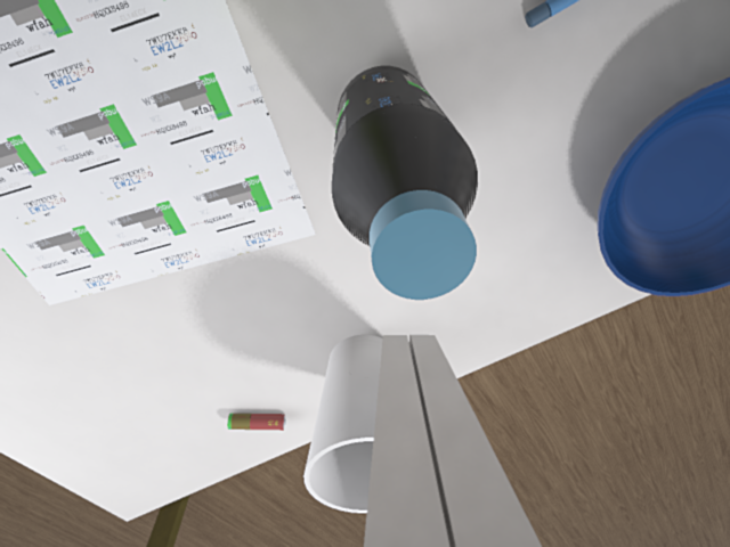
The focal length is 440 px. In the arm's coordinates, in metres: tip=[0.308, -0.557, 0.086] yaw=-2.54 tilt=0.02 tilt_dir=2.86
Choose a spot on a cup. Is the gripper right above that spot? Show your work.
Cup: at (346, 425)
Spot straight below the gripper: (388, 238)
Offset right in the image ~ -0.013 m
Offset up in the image ~ -0.168 m
Image right, in the arm's axes = (cos(yaw), sin(yaw)) = (cos(-2.54), sin(-2.54)) = (-0.824, -0.566)
Image up, in the arm's axes = (-sin(yaw), cos(yaw)) = (0.566, -0.824)
Move = offset right * image right + offset up * image up = -0.013 * (-0.824, -0.566) + (-0.168) * (0.566, -0.824) = (-0.084, 0.146) m
Target = tip + move = (0.308, -0.557) + (-0.084, 0.146) = (0.224, -0.411) m
Length of the move = sqrt((-0.084)**2 + 0.146**2) = 0.168 m
Lined up (within 0.02 m)? 0.168 >= 0.02, so no
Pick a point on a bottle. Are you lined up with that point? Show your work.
Bottle: at (397, 164)
Spot straight below the gripper: (388, 238)
Offset right in the image ~ 0.004 m
Offset up in the image ~ 0.012 m
Image right, in the arm's axes = (cos(yaw), sin(yaw)) = (cos(-2.54), sin(-2.54)) = (-0.824, -0.566)
Image up, in the arm's axes = (-sin(yaw), cos(yaw)) = (0.566, -0.824)
Move = offset right * image right + offset up * image up = 0.004 * (-0.824, -0.566) + 0.012 * (0.566, -0.824) = (0.003, -0.012) m
Target = tip + move = (0.308, -0.557) + (0.003, -0.012) = (0.311, -0.569) m
Length of the move = sqrt(0.003**2 + (-0.012)**2) = 0.012 m
Lined up (within 0.02 m)? 0.012 < 0.02, so yes
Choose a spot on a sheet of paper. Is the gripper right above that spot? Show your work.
Sheet of paper: at (134, 144)
Spot straight below the gripper: (388, 238)
Offset right in the image ~ -0.141 m
Offset up in the image ~ -0.023 m (measured parallel to the ground, though from here the point appears above the landing spot)
Image right, in the arm's axes = (cos(yaw), sin(yaw)) = (cos(-2.54), sin(-2.54)) = (-0.824, -0.566)
Image up, in the arm's axes = (-sin(yaw), cos(yaw)) = (0.566, -0.824)
Move = offset right * image right + offset up * image up = -0.141 * (-0.824, -0.566) + (-0.023) * (0.566, -0.824) = (0.103, 0.099) m
Target = tip + move = (0.308, -0.557) + (0.103, 0.099) = (0.411, -0.458) m
Length of the move = sqrt(0.103**2 + 0.099**2) = 0.143 m
Lined up (within 0.02 m)? 0.143 >= 0.02, so no
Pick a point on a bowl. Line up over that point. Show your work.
Bowl: at (673, 201)
Spot straight below the gripper: (388, 238)
Offset right in the image ~ 0.207 m
Offset up in the image ~ -0.059 m (measured parallel to the ground, though from here the point appears above the landing spot)
Image right, in the arm's axes = (cos(yaw), sin(yaw)) = (cos(-2.54), sin(-2.54)) = (-0.824, -0.566)
Image up, in the arm's axes = (-sin(yaw), cos(yaw)) = (0.566, -0.824)
Move = offset right * image right + offset up * image up = 0.207 * (-0.824, -0.566) + (-0.059) * (0.566, -0.824) = (-0.204, -0.069) m
Target = tip + move = (0.308, -0.557) + (-0.204, -0.069) = (0.104, -0.626) m
Length of the move = sqrt((-0.204)**2 + (-0.069)**2) = 0.215 m
Lined up before the move (within 0.02 m)? 0.215 >= 0.02, so no
